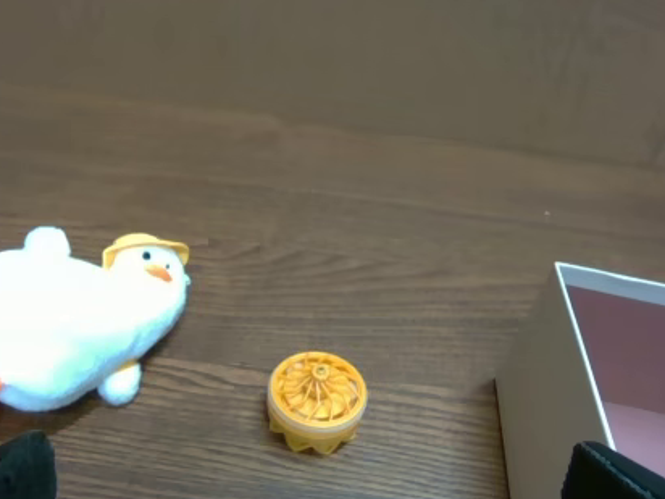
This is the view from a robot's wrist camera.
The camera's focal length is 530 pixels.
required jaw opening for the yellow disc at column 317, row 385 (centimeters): 5.0
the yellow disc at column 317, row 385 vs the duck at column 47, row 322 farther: yellow disc
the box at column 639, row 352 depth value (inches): 11.4
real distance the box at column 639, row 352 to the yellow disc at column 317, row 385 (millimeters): 182
